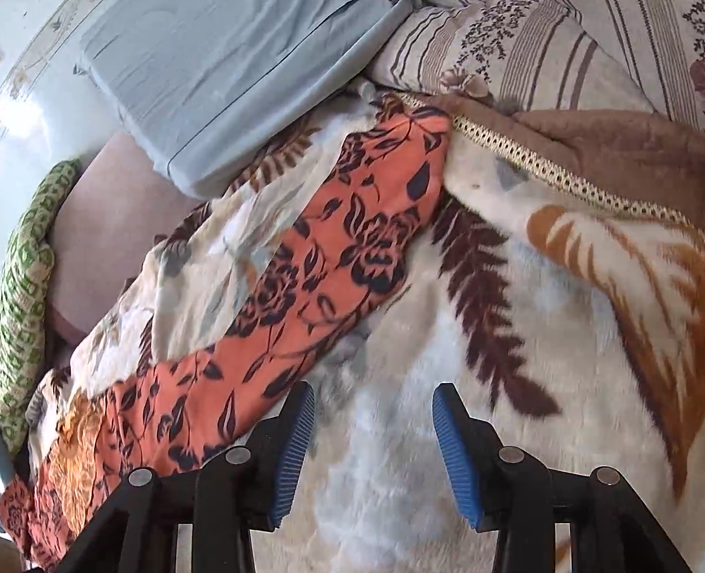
Operator: depth from camera for the pillow at 230,60
Robot: 32.0 cm.
Operator: Between point 537,40 and point 118,309, what's closest to the camera?
Robot: Point 537,40.
Operator: Please give distance of the pillow at 230,60 from point 286,342.
Robot: 33.8 cm.
Operator: Can you estimate how far point 298,308 is from point 593,370?
Robot: 18.9 cm.
Operator: Tell me how far into the scene point 386,37 sits, measured from the camera.
Robot: 32.8 cm.
Operator: Tell me the distance from the viewpoint to point 286,342.
Robot: 22.1 cm.
Operator: Camera-to-point 298,308 range?
Robot: 23.9 cm.
Operator: Which of point 334,105 and point 593,370 is the camera farther from?
Robot: Point 334,105.
